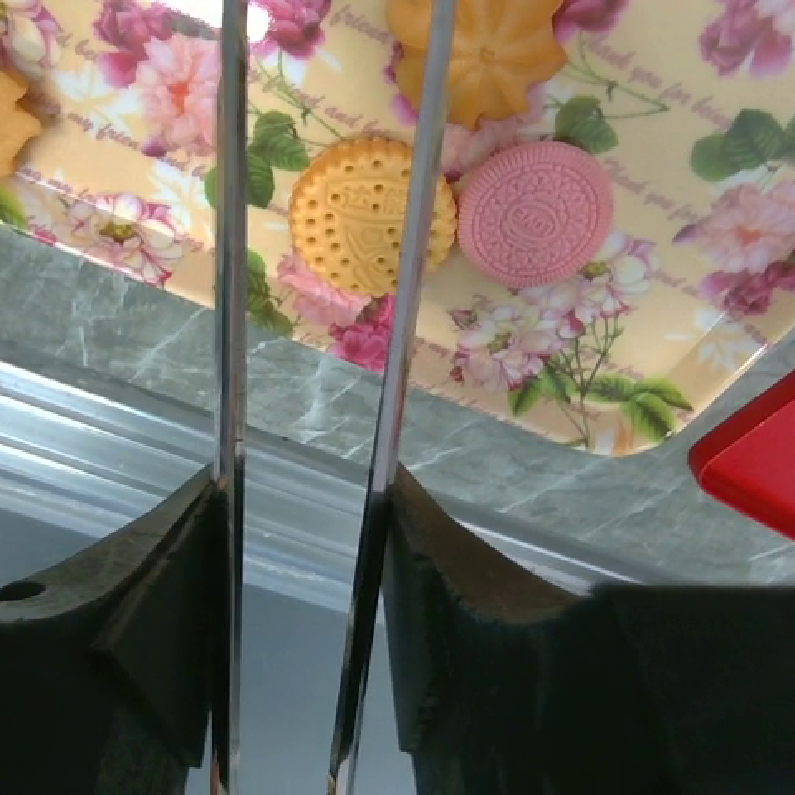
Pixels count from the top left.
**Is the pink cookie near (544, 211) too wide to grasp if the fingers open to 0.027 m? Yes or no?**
Yes.

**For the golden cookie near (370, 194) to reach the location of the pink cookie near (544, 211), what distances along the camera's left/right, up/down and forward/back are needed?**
0.050 m to the right; 0.003 m down; 0.004 m forward.

